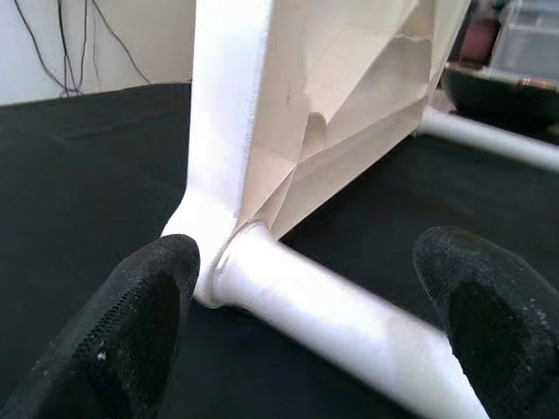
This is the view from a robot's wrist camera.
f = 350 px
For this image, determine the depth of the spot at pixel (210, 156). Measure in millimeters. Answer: 191 millimeters.
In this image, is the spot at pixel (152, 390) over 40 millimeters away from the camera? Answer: Yes.
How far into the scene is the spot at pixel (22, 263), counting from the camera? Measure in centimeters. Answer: 23.3 centimeters.
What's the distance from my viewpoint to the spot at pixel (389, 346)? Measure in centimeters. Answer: 15.9 centimeters.
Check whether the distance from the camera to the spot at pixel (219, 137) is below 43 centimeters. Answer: Yes.
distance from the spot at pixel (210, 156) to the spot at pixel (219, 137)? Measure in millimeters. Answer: 13 millimeters.
